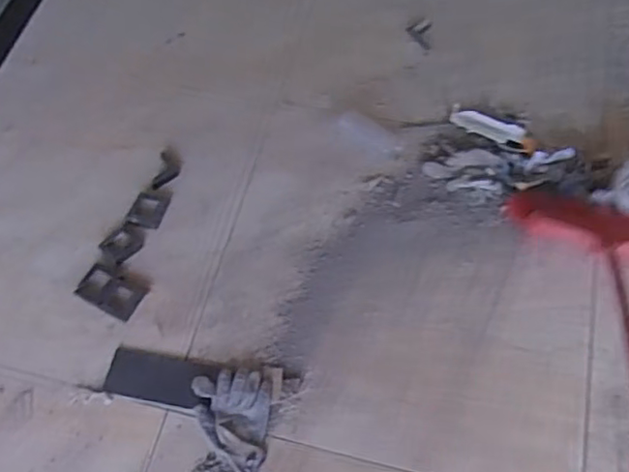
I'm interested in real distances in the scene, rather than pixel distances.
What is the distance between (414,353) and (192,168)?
0.622 m

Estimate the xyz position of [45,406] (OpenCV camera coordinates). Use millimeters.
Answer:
(-516, 328, 1190)

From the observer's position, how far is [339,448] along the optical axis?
1143 millimetres

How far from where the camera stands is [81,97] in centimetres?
144.3

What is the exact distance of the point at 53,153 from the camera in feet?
4.581

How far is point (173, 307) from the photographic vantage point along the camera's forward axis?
49.95 inches

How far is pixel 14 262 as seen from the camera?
1.276m

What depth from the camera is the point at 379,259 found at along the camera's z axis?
1.286 meters

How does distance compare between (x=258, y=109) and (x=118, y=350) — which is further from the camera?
(x=258, y=109)

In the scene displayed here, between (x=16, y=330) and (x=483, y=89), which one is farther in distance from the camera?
(x=483, y=89)

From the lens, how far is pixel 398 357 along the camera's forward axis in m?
1.197

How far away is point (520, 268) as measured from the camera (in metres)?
1.252

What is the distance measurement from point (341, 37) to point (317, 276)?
1.978 feet

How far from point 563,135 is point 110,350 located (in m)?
1.059

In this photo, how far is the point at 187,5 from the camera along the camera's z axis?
149.5 cm

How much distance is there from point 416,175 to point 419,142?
84 mm

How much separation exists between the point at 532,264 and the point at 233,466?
702mm

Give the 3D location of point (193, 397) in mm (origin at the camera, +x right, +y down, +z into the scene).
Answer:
(-231, 307, 1181)

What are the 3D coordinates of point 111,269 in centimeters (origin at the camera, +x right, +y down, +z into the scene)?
(-42.6, 7.0, 130.2)

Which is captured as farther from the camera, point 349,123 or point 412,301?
point 349,123

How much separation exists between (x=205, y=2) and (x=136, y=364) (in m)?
0.866
